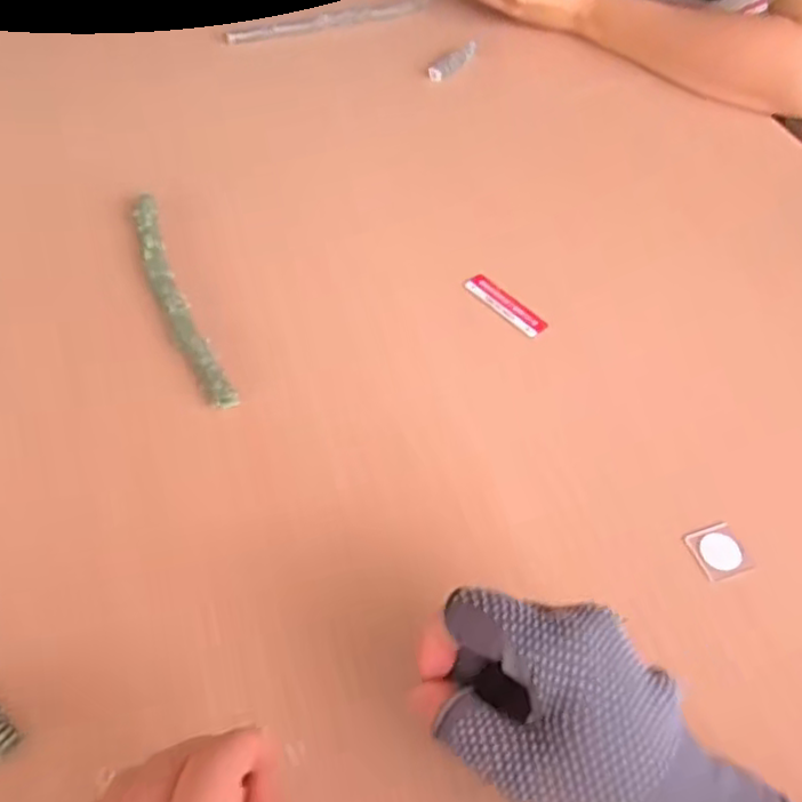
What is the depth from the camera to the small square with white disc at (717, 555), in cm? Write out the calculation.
Edges: (705, 528), (730, 578)
Actual span parallel to the image plane ≈ 3.2 cm
Apparent span = √((730 - 705)² + (578 - 528)²) = 56 px
Focal length ≈ 760 px
Distance = focal length × actual span / apparent span = 760 × 3.2 / 56 = 43.4 cm
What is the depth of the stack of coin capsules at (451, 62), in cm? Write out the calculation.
Edges: (427, 75), (477, 48)
Actual span parallel to the image plane ≈ 5.6 cm
Apparent span = √((477 - 427)² + (75 - 48)²) = 57 px
Distance = focal length × actual span / apparent span = 760 × 5.6 / 57 = 74.7 cm
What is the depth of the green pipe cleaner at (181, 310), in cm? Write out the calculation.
Edges: (135, 198), (225, 408)
Actual span parallel to the image plane ≈ 16.2 cm
Apparent span = √((225 - 135)² + (408 - 198)²) = 228 px
Distance = focal length × actual span / apparent span = 760 × 16.2 / 228 = 54.0 cm
